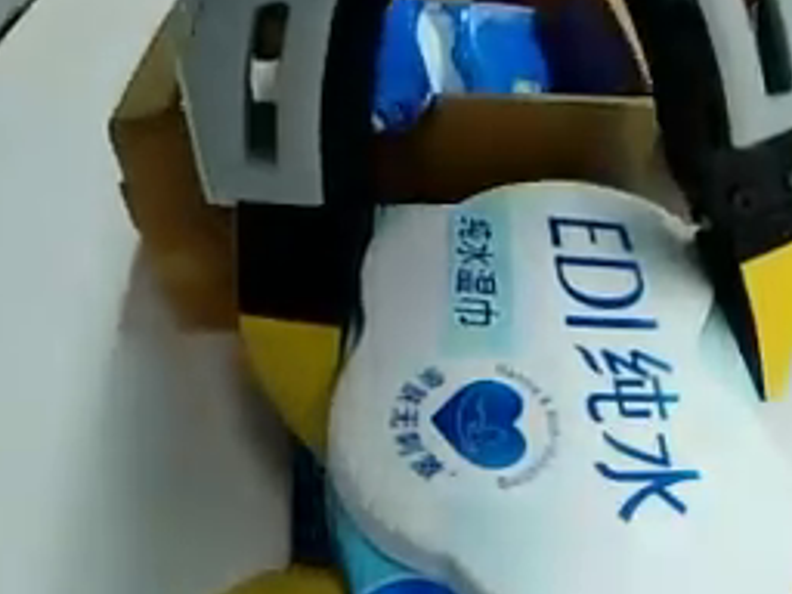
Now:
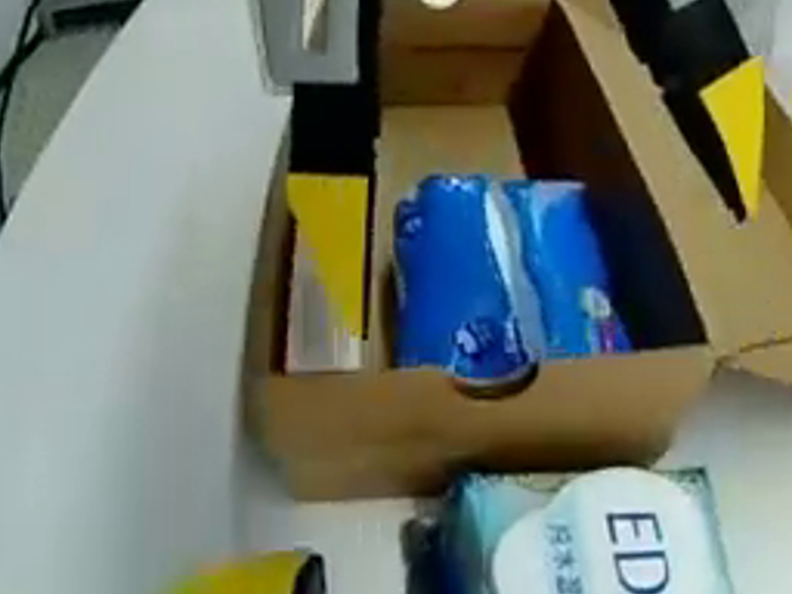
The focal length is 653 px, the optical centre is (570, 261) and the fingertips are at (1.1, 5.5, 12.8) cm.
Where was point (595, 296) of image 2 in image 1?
[530, 85]
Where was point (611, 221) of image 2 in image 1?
[559, 33]
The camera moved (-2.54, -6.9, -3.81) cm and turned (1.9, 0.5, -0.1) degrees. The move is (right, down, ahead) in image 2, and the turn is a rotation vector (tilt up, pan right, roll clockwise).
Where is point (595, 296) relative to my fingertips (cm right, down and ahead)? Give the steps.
Match in image 1: (530, 85)
Lens distortion: small
Without the rotation = (530, 85) rotated by (-1.9, -0.5, 0.1) degrees = (525, 108)
Parallax in y = 108 − 296 = -188 px
Pixels from centre = 108 − 261 = -153 px
Depth = (focal length × move down − pixels from centre × move ahead) / parallax = (653 × (-6.9) − (-153) × (-3.81)) / (-188) = (-4505.7 − 582.93) / (-188) = -5088.63 / (-188) = 27.1 cm
Right of the camera = (x − centre x) × depth / focal length = (595 − 570) × 27.1 / 653 = 1.0 cm
Down from the camera = (y − centre y) × depth / focal length = (296 − 261) × 27.1 / 653 = 1.5 cm
Offset = (right, down, depth) − fingertips = (1.0, 1.5, 27.1) − (1.1, 5.5, 12.8) = (-0.1, -4.0, 14.3) cm
If I closed now, would that point be between the fingertips? no
